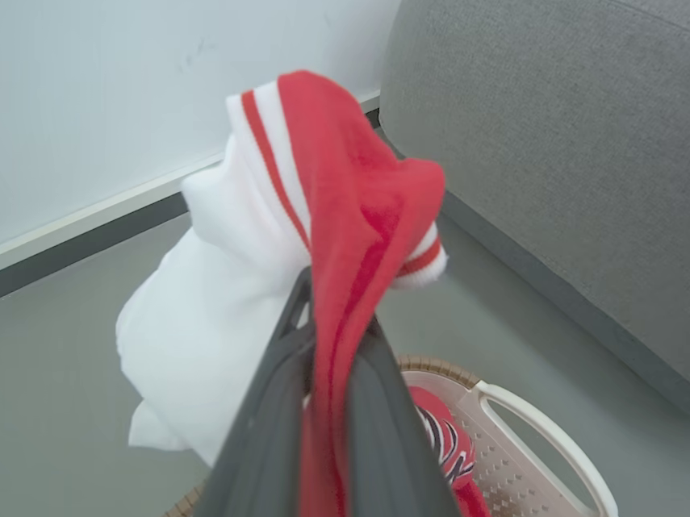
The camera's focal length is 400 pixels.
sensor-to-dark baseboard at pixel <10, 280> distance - 44.9 cm
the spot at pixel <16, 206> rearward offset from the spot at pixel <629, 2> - 12.2 cm
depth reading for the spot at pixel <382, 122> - 48.7 cm
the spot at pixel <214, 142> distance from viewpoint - 52.1 cm
